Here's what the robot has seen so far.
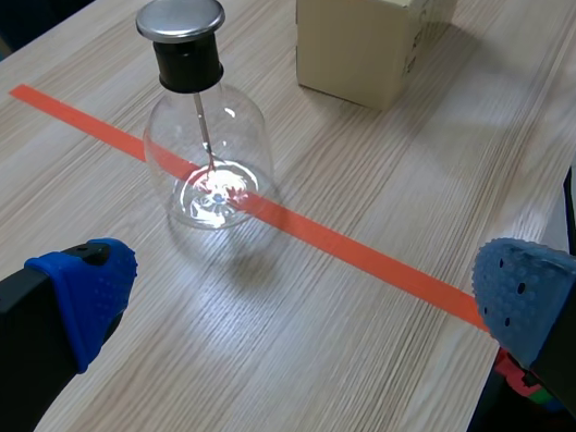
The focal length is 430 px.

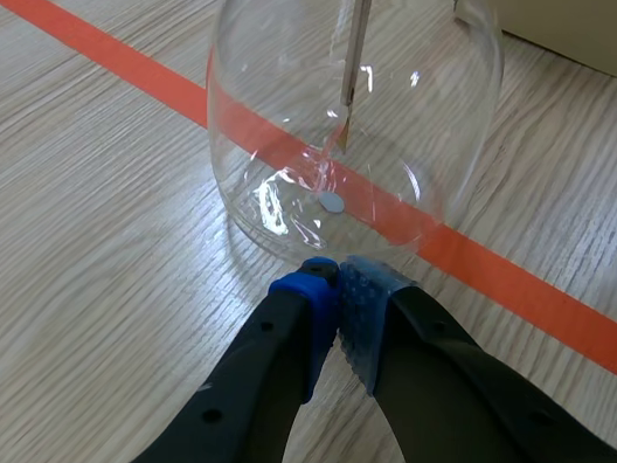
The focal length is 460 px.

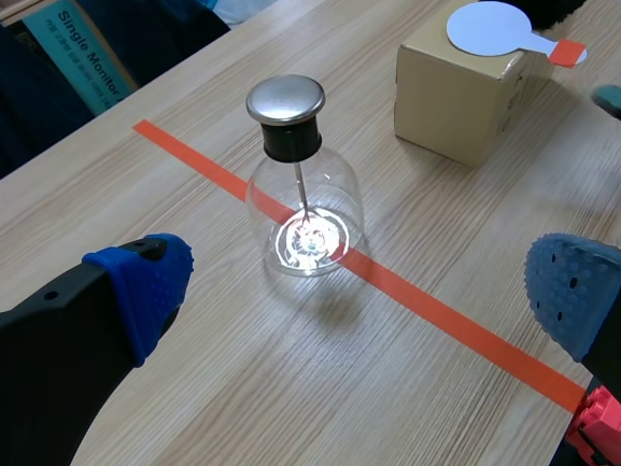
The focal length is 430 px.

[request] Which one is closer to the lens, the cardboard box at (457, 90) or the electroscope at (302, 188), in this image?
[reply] the electroscope
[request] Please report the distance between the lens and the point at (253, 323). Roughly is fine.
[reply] 344 mm
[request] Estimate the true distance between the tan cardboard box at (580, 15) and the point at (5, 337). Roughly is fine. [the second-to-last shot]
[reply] 296 mm
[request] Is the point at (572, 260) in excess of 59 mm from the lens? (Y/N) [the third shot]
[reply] Y
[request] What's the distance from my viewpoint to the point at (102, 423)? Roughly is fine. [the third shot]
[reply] 314 mm
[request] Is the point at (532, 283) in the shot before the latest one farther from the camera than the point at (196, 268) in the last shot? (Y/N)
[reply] N
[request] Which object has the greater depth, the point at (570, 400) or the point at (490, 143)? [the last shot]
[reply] the point at (490, 143)
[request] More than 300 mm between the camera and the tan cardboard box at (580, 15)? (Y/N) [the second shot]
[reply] N
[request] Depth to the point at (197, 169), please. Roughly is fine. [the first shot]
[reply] 290 mm
